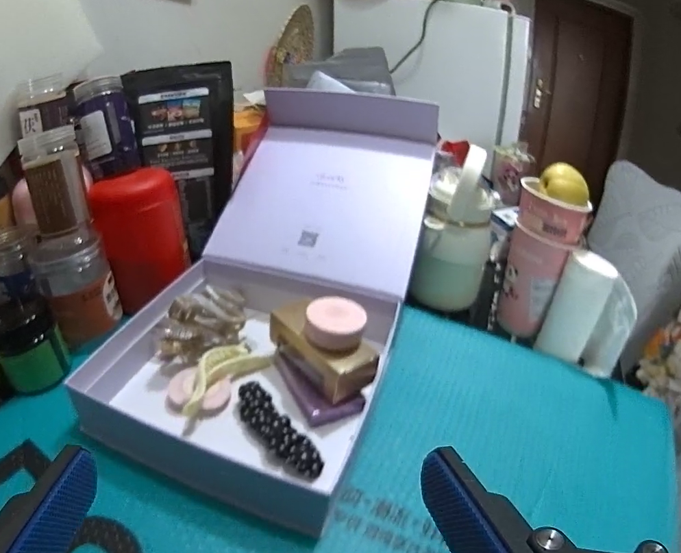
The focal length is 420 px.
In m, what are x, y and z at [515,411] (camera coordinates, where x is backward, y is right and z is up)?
(-0.364, 0.172, -0.121)

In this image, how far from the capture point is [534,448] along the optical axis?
32.8 cm

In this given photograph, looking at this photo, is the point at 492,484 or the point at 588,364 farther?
the point at 588,364

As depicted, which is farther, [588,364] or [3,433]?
[588,364]

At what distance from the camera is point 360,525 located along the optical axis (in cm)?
25.9

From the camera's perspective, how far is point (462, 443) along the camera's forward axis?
331 mm

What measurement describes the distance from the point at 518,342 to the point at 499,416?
0.149 meters

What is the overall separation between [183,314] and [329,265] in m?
0.156

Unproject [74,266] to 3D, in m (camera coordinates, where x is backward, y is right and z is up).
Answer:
(-0.339, -0.247, 0.016)

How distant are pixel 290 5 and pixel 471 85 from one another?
19.24 inches

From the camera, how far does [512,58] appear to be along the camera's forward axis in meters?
0.879

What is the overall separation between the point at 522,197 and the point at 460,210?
0.076 m

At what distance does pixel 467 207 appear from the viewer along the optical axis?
438mm

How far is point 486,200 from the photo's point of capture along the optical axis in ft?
1.466

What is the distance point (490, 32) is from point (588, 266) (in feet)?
2.494

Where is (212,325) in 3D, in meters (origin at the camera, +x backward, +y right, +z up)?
(-0.366, -0.115, -0.044)

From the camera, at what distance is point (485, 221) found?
0.457m

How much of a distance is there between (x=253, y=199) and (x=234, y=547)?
0.368 meters

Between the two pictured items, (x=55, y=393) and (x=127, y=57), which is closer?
(x=55, y=393)

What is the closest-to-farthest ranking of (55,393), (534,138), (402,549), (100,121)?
(402,549), (55,393), (100,121), (534,138)

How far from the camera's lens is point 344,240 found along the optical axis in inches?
17.29

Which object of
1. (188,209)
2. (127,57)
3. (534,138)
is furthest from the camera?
(534,138)

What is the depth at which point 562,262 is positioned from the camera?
0.418 m
